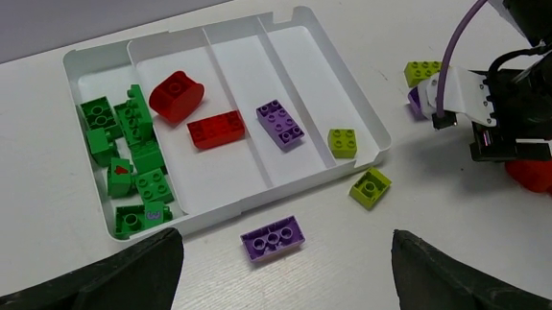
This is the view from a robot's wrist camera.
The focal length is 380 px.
Input: If the picture were rotated 90 degrees to the left, would the purple plastic brick at (266, 242) sit above or below the small yellow-green square plastic brick at (373, 184)?
Output: below
Input: A caption banner slides in from one edge of the photo. From which edge, top or bottom, must it come to cover the small yellow-green square plastic brick at (373, 184) before the purple plastic brick at (266, 242)?
Output: top
Input: Looking at a see-through print of this image from behind, is the small yellow-green square plastic brick at (373, 184) to the left or right of the purple plastic brick at (266, 242)?
Output: left
